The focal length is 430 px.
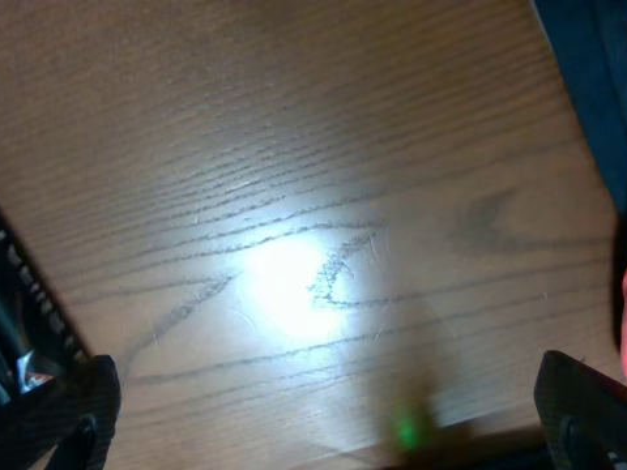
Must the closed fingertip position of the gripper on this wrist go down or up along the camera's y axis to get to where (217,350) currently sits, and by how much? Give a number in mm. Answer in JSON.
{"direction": "down", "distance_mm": 37}

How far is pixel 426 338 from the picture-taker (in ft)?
0.87

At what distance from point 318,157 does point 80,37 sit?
0.392 ft

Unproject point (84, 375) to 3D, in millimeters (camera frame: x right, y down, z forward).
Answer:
(-46, 28, 85)

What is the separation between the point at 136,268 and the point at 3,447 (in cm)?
18.0

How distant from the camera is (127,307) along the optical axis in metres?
0.25

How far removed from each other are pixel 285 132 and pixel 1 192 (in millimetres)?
148

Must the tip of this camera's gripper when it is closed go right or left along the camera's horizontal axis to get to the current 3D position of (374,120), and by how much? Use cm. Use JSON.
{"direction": "right", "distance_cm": 2.8}

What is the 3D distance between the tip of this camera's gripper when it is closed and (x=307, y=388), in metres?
0.20

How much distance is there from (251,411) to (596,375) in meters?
0.25

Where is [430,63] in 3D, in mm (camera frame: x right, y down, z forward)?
(55, -81, 197)

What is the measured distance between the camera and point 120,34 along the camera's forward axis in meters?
0.19

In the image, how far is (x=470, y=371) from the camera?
27.6cm

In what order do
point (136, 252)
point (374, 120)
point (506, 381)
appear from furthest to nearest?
point (506, 381) > point (136, 252) > point (374, 120)

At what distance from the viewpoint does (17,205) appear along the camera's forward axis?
221 millimetres

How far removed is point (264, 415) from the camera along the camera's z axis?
287mm

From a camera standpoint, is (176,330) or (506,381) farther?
(506,381)

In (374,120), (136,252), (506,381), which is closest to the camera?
(374,120)

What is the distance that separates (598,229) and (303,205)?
6.62 inches

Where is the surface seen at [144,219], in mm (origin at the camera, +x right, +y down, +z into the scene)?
(-89, -8, 226)

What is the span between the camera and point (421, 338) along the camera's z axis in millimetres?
264

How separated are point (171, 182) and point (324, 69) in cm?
9.5

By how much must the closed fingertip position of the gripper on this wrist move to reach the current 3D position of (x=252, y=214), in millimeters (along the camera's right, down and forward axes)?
(-34, -45, 131)

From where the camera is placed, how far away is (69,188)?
218 mm

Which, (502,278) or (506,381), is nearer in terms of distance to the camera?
(502,278)

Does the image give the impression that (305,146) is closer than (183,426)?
Yes

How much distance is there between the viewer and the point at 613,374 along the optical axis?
0.923 feet
